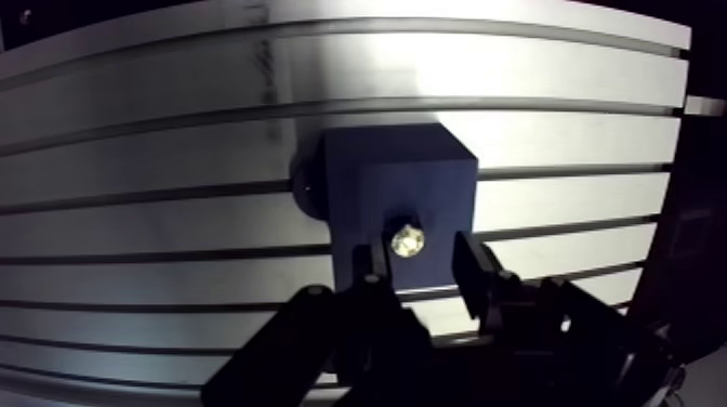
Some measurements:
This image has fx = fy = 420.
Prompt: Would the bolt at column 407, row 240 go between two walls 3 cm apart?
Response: Yes.

